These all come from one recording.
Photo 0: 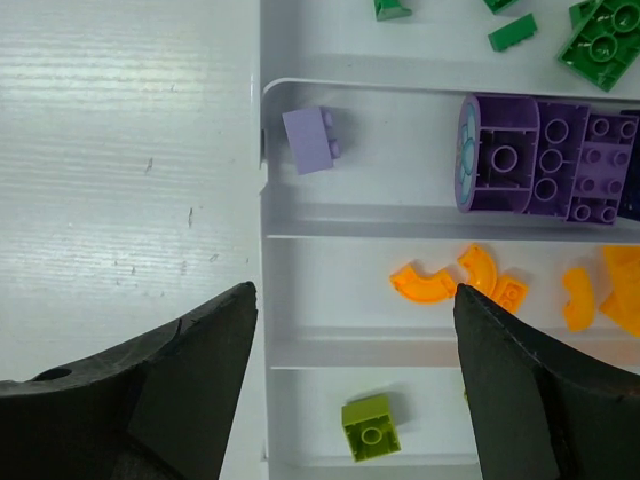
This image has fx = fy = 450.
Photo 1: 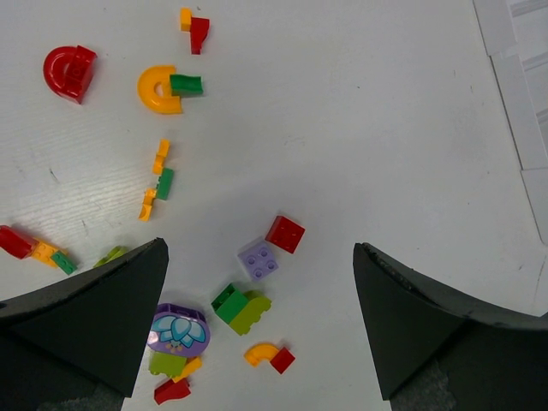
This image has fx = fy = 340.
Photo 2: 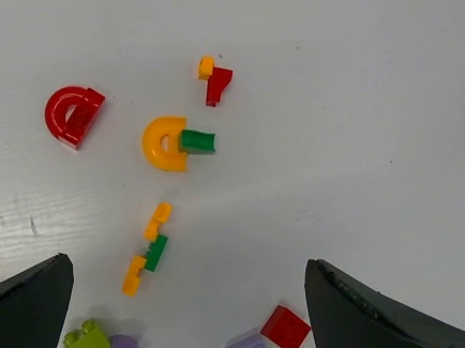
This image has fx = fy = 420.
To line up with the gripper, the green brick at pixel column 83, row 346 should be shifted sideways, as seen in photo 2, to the right.
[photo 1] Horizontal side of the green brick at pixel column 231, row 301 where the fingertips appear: right
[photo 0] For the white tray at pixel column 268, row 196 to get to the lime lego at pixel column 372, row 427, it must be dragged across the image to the right.
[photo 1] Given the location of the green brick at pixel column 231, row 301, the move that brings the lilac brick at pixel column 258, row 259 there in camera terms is 2.6 centimeters to the left, 4.0 centimeters down and 2.0 centimeters back.
